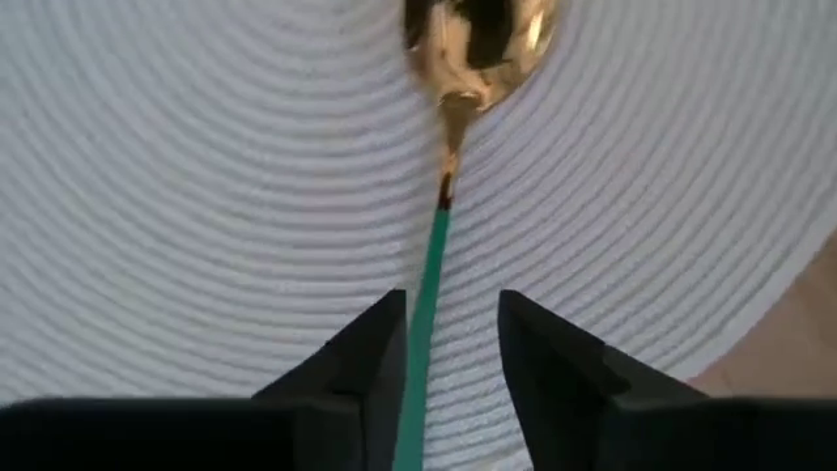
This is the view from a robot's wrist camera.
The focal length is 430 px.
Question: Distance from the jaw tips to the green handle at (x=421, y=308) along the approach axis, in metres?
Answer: about 0.02 metres

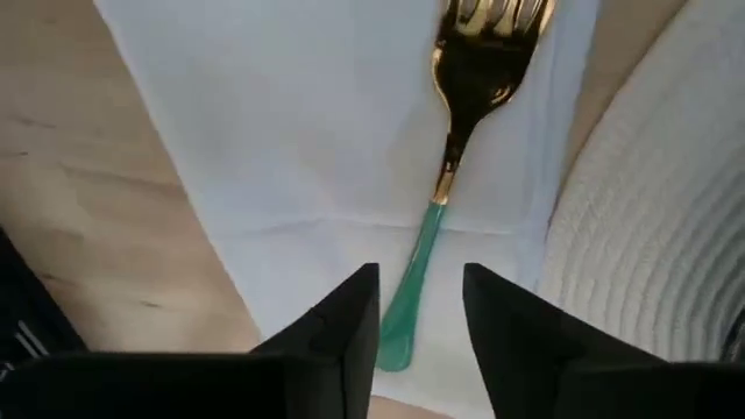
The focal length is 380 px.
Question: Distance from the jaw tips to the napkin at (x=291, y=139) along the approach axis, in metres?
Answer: about 0.04 metres

